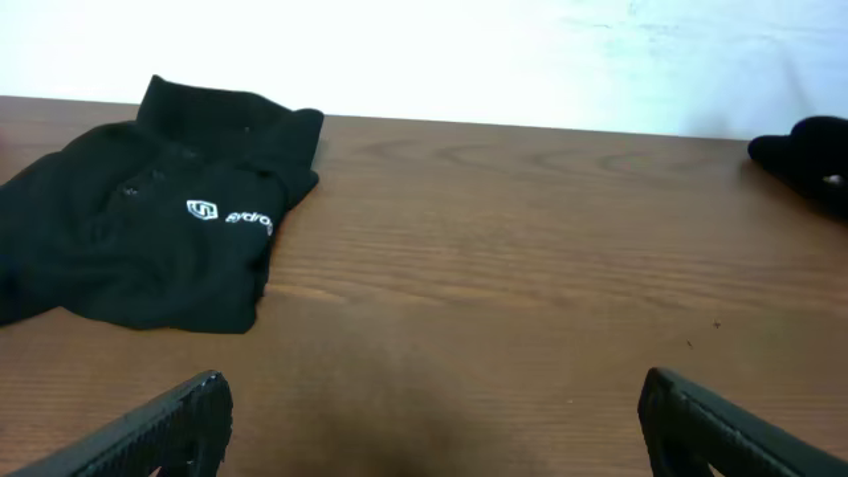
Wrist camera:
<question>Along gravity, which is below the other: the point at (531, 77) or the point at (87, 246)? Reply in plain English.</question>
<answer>Of the point at (531, 77) and the point at (87, 246), the point at (87, 246) is lower.</answer>
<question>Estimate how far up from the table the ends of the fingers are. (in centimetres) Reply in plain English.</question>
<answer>The tool tip's height over the table is 15.7 centimetres.</answer>
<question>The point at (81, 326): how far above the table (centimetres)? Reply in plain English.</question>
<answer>The point at (81, 326) is 0.0 centimetres above the table.</answer>
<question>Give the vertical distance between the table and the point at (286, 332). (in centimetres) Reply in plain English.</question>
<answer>Measured up from the table, the point at (286, 332) is at 0.0 centimetres.</answer>
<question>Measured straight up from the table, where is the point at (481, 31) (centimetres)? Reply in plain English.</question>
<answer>Measured up from the table, the point at (481, 31) is at 11.9 centimetres.</answer>
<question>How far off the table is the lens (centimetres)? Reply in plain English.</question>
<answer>The lens's height over the table is 24.2 centimetres.</answer>
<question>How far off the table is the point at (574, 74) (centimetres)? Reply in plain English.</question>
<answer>The point at (574, 74) is 7.4 centimetres above the table.</answer>
